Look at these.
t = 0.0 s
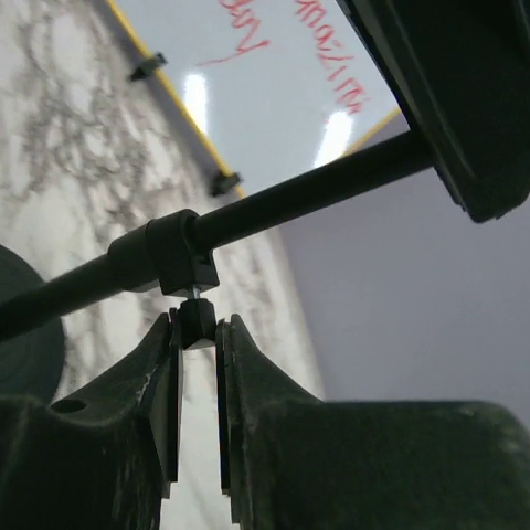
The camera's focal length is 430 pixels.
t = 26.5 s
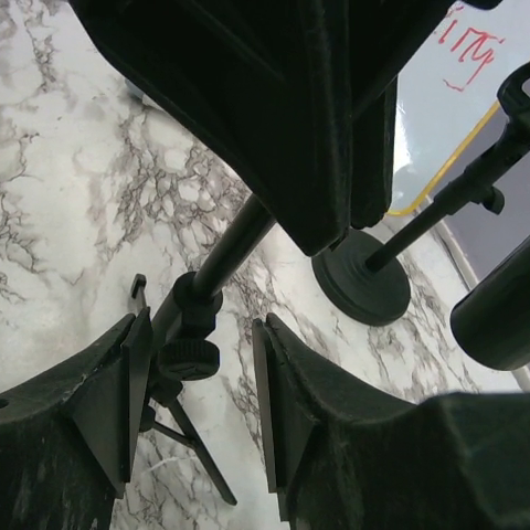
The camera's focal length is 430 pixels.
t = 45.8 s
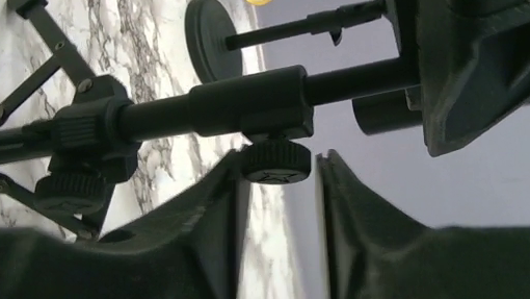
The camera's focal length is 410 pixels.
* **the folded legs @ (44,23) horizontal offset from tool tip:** left by 116 mm
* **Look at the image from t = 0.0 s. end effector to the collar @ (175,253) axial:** 8 mm
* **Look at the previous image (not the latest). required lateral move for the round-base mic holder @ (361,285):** right
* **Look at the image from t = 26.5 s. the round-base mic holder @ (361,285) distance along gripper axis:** 175 mm
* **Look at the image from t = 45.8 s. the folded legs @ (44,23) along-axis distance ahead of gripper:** 72 mm
